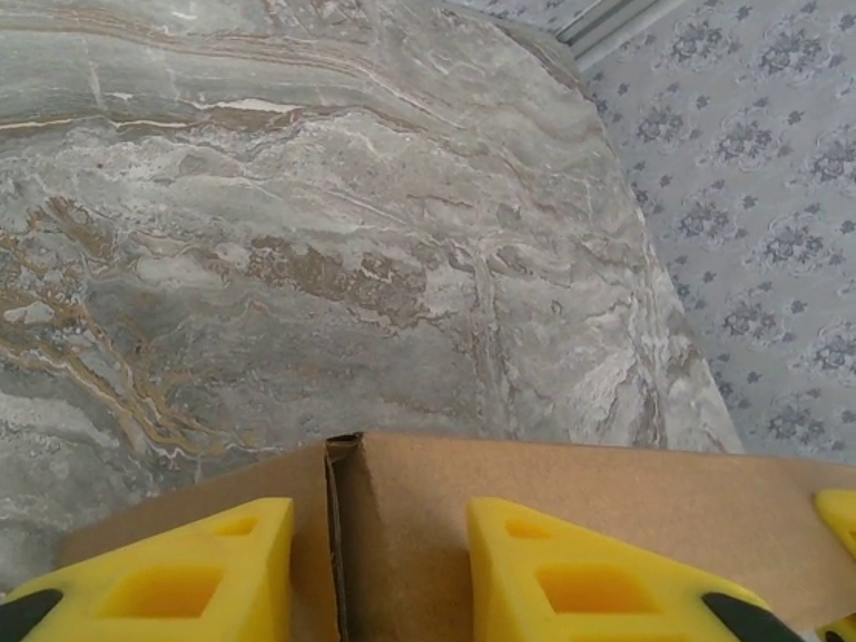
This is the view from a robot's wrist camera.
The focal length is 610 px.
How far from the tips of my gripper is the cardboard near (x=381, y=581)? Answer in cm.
1.2 centimetres.
